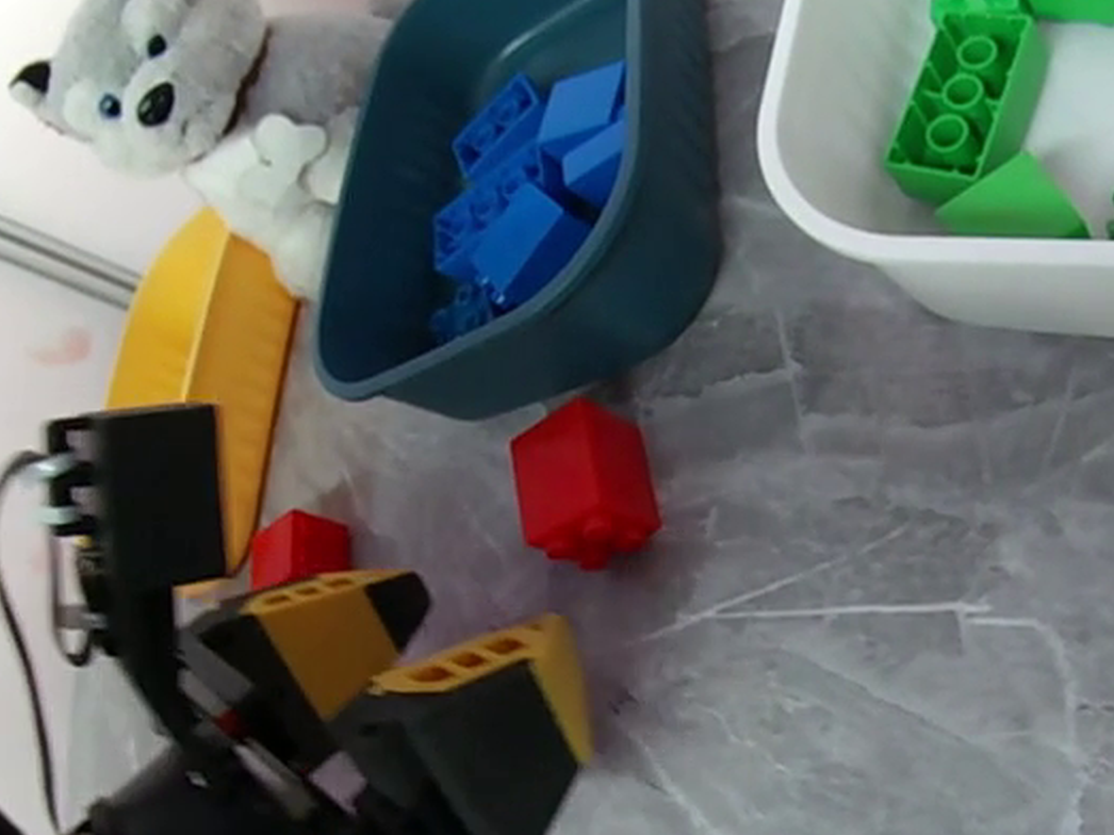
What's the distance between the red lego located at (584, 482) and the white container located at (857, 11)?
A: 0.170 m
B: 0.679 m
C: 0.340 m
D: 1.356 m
A
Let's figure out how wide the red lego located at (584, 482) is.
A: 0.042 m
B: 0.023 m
A
